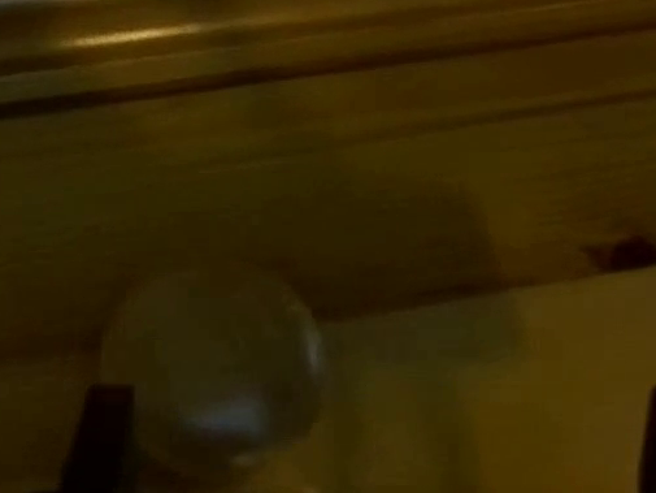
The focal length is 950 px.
I want to know how far the point at x=594, y=34 is from the camera. [centimetres]
=> 26 centimetres.
How far off is the point at x=643, y=107 from whoever took this picture, in centimetres?
=> 26 centimetres.
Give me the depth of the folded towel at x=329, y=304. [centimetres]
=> No folded towel visible.
Can you tell how far the round knob at x=214, y=358 is from the camera, in centimetres?
=> 18 centimetres.
